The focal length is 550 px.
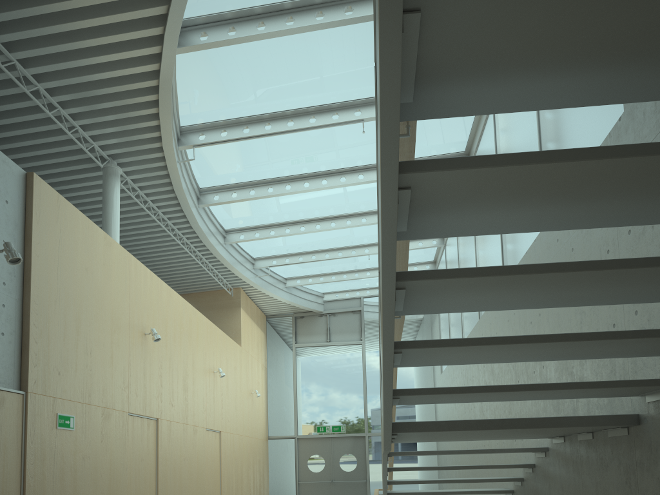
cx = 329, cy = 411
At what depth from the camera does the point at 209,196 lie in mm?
9087

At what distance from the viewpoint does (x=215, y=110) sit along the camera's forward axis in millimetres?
7011

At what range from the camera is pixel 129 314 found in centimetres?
699

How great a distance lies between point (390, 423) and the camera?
3183 mm

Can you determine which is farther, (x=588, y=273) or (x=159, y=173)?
(x=159, y=173)

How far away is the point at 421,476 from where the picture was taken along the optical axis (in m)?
15.1

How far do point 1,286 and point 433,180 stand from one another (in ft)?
14.5

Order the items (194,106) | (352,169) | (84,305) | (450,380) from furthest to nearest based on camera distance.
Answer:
(450,380) > (352,169) > (194,106) > (84,305)

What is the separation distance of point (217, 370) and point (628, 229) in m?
8.42

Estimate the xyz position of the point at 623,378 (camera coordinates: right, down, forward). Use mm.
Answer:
(1900, -212, 3544)

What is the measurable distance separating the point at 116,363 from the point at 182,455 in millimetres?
2441

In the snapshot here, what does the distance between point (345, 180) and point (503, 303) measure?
731cm

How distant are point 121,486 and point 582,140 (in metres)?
5.86

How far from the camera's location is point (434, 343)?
2503mm

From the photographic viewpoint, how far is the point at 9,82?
5.54 meters

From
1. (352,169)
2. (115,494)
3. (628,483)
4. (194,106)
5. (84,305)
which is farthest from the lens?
(352,169)

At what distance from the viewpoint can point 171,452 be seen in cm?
822

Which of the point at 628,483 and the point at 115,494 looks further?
the point at 115,494

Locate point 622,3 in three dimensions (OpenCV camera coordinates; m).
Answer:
(0.64, -0.89, 1.20)

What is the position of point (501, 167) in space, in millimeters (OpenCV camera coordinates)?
(489, -697, 1564)

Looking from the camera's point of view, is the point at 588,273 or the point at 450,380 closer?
the point at 588,273

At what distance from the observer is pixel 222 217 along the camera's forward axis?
1015 cm

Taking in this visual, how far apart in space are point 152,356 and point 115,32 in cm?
382
